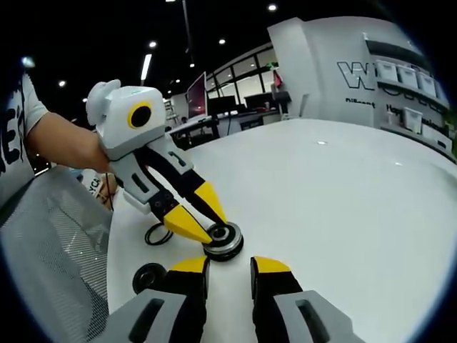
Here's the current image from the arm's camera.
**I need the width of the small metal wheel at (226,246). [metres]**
0.030 metres

